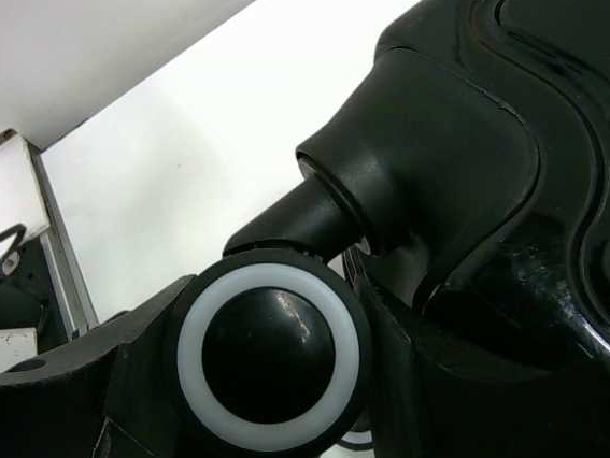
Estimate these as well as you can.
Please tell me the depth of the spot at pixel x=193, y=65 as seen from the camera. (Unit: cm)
Its depth is about 53.7 centimeters.
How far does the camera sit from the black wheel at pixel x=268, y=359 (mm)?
Close to 104 millimeters.
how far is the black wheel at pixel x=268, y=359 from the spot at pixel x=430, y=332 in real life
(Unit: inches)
Approximately 1.5 inches.
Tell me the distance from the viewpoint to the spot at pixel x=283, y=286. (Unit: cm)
Estimated at 10.6 centimeters.
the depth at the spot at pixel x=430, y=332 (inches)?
Somewhere near 3.6 inches.
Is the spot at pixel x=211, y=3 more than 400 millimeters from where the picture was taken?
yep
